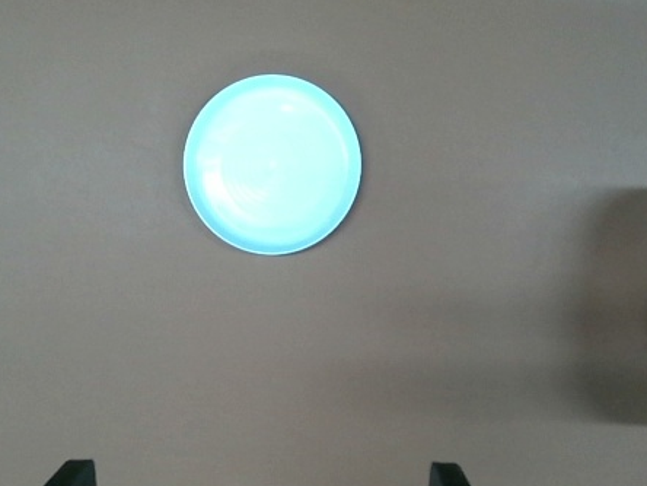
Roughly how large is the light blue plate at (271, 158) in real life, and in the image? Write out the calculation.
Physical size ≈ 18.5 cm
Edges: (272, 75), (272, 254)
Size in the image = 254 - 75 = 179 px
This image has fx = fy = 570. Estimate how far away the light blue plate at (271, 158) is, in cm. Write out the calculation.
Depth = focal length × physical size / size in the image = 570 × 18.5 / 179 = 58.9 cm
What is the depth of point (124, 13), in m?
0.594
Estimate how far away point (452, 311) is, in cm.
61.3
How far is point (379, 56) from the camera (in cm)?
59.2
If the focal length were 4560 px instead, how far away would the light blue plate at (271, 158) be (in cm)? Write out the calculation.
Depth = focal length × physical size / size in the image = 4560 × 18.5 / 179 = 471.3 cm
